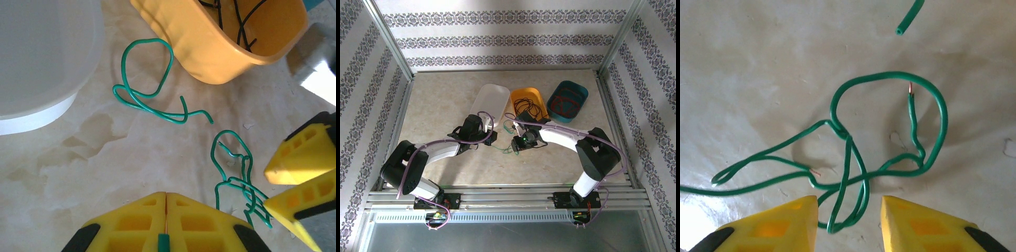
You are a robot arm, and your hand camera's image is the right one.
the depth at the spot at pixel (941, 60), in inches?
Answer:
3.6 in
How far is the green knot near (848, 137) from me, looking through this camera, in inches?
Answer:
4.5 in
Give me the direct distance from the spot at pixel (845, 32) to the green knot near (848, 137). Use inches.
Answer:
2.1 in
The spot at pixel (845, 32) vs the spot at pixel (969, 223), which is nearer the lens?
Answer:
The spot at pixel (969, 223)
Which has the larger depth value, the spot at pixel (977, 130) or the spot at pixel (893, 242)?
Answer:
The spot at pixel (977, 130)
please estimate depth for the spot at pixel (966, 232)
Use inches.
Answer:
2.4 in
